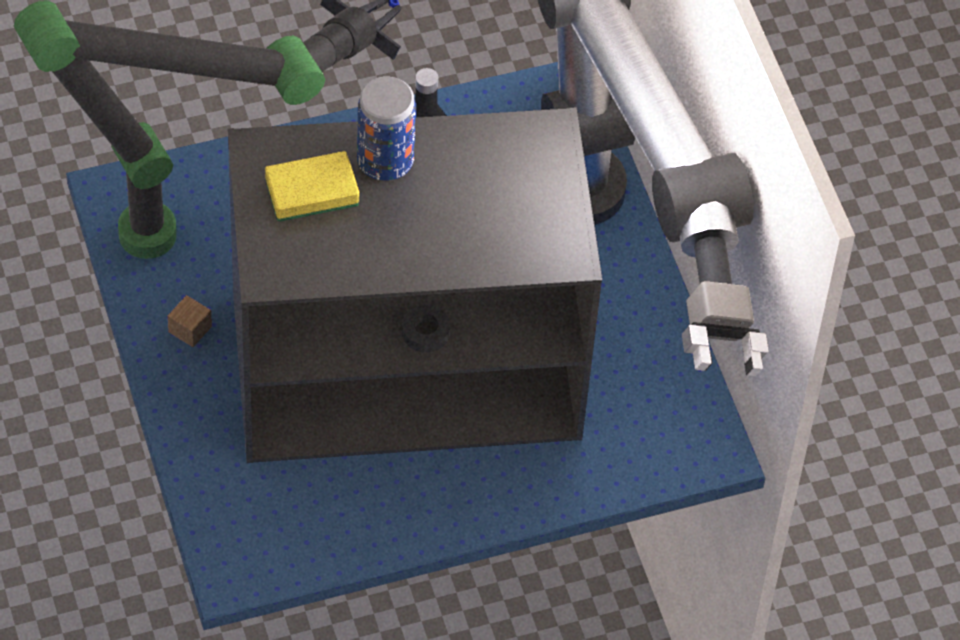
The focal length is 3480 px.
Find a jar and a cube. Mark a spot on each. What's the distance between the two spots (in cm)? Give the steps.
Jar: at (386, 128), depth ≈ 433.2 cm
Cube: at (189, 321), depth ≈ 470.7 cm
Gap in the image plane ≈ 36.6 cm
Depth gap = 470.7 - 433.2 = 37.5 cm
Total distance = sqrt(gap in the image plane^2 + depth gap^2) = sqrt(36.6^2 + 37.5^2) = 52.4 cm
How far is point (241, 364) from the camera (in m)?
4.550
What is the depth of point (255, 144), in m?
4.453
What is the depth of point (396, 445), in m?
4.651
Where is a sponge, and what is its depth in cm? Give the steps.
Location: (312, 186)
Opposite edges: (270, 194), (353, 178)
Size in the image = sqrt((353 - 270)^2 + (194 - 178)^2) = 85 px
Actual size ≈ 10.6 cm
Distance = focal length * actual size / size in the image = 3480 * 10.6 / 85 = 434.0 cm
